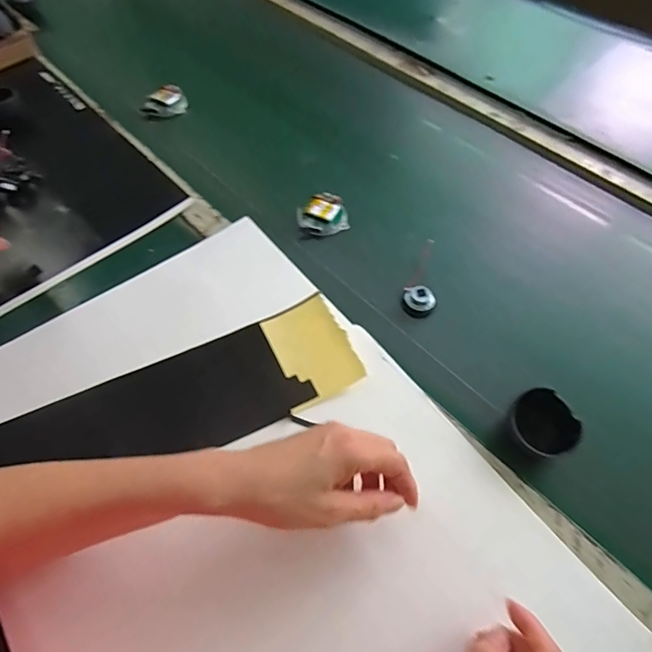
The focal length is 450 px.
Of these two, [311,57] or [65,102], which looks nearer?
[65,102]

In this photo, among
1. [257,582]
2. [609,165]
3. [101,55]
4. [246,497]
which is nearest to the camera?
[246,497]

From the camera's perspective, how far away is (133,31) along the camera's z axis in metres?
1.155

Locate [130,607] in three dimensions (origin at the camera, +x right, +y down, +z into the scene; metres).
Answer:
(-0.150, 0.215, 0.350)

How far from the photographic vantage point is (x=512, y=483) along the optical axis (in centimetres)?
40.3

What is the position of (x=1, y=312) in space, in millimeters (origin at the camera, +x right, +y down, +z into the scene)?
(-351, -15, 484)

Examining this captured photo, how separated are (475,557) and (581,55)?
807 millimetres

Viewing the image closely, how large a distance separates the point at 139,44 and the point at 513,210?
110.5 cm

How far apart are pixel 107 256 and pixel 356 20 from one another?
2.410 ft

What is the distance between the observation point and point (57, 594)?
1.129ft

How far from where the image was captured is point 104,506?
29.8 centimetres

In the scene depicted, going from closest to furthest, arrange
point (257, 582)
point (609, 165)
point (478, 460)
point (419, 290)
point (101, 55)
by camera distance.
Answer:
point (257, 582), point (478, 460), point (419, 290), point (609, 165), point (101, 55)

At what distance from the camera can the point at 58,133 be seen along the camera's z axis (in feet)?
2.161

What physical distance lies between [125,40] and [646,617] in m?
1.477

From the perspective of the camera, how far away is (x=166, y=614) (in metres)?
0.351

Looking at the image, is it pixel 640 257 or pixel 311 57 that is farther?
pixel 311 57

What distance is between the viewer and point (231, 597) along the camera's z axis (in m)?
0.356

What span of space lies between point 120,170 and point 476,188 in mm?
478

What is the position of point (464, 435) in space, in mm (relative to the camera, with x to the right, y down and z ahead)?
(127, 101, 423)

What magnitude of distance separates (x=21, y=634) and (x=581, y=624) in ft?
1.338

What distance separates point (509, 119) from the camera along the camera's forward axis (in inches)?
27.43

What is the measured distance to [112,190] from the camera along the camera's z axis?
57.9cm

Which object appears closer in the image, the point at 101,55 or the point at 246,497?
the point at 246,497
